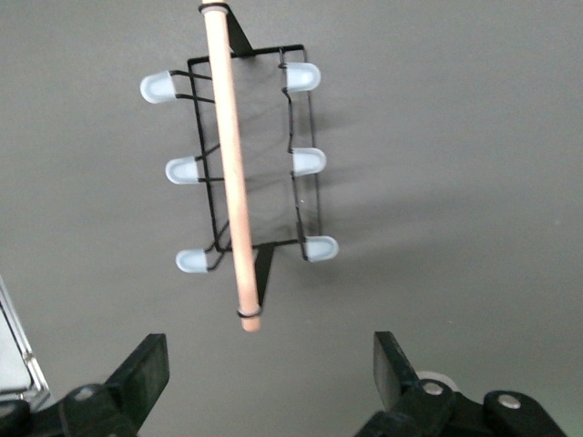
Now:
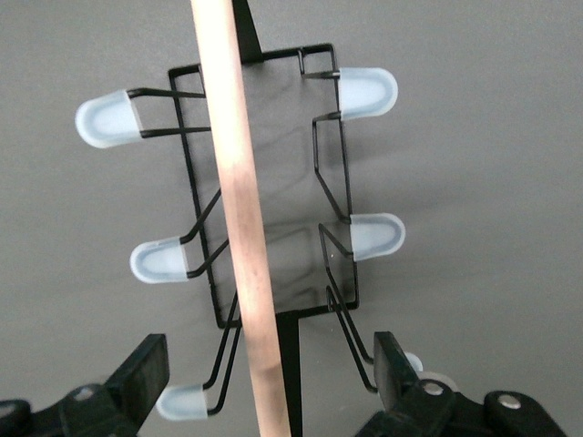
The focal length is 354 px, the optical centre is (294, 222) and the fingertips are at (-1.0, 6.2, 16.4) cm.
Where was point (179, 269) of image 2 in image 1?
[193, 176]
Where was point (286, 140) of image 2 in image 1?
[270, 113]
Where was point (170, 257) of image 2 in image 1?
[188, 168]
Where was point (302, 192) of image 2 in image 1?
[281, 152]
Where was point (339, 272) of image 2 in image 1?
[306, 214]
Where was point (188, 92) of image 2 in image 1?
[200, 74]
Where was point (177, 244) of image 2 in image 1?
[192, 160]
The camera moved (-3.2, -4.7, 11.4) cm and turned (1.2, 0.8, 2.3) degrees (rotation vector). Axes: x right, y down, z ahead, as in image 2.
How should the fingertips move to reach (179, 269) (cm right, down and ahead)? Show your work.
Same point in image 1: (193, 176)
Lens distortion: small
Corrected for the turn = (193, 176) rotated by (-1.2, -0.8, -2.3) degrees = (186, 188)
Shift in y = 188 - 269 = -81 px
Pixels from centre = 188 - 222 = -34 px
Depth = (focal length * move down - pixels from centre * move ahead) / shift = (354 * (-4.7) - (-34) * 11.4) / (-81) = (-1663.8 - (-387.6)) / (-81) = -1276.2 / (-81) = 15.8 cm
Right of the camera = (x - centre x) * depth / focal length = (179 - 294) * 15.8 / 354 = -5.1 cm
Down from the camera = (y - centre y) * depth / focal length = (269 - 222) * 15.8 / 354 = 2.1 cm
Offset = (right, down, depth) - fingertips = (-5.1, 2.1, 15.8) - (-1.0, 6.2, 16.4) = (-4.1, -4.1, -0.6) cm
Would the fingertips close on that exact spot? no
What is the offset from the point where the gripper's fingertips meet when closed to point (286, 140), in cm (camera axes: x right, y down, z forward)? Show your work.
Same point in image 1: (270, 113)
Lens distortion: small
Corrected for the turn = (270, 113) rotated by (-1.2, -0.8, -2.3) degrees = (261, 122)
Shift in x = 261 - 286 = -25 px
Pixels from centre = 261 - 294 = -33 px
Depth = (focal length * move right - pixels from centre * move ahead) / shift = (354 * (-3.2) - (-33) * 11.4) / (-25) = (-1132.8 - (-376.2)) / (-25) = -756.6 / (-25) = 30.3 cm
Right of the camera = (x - centre x) * depth / focal length = (286 - 294) * 30.3 / 354 = -0.7 cm
Down from the camera = (y - centre y) * depth / focal length = (140 - 222) * 30.3 / 354 = -7.0 cm
Offset = (right, down, depth) - fingertips = (-0.7, -7.0, 30.3) - (-1.0, 6.2, 16.4) = (0.3, -13.2, 13.9) cm
Would the fingertips close on that exact spot? no
